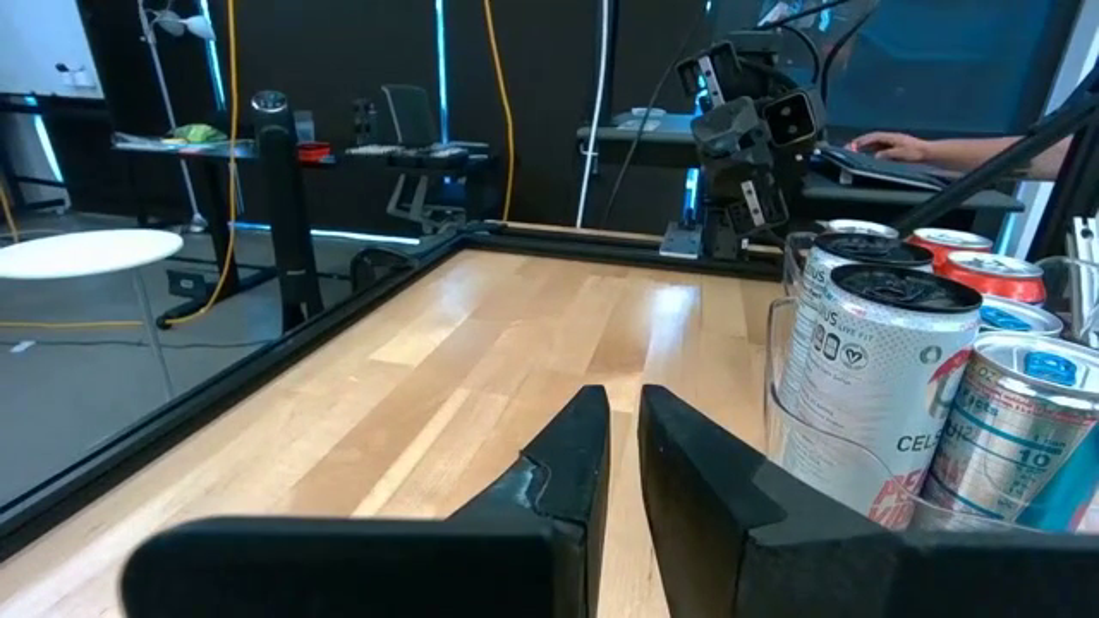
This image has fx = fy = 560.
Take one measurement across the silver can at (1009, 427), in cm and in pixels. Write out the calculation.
Real size ≈ 7.5 cm
Endpoints: (1007, 521), (1013, 334)
Size in the image = √((1013 − 1007)² + (521 − 334)²) = 187 px
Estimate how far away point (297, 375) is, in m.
0.458
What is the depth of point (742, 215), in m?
0.552
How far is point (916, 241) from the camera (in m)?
0.440
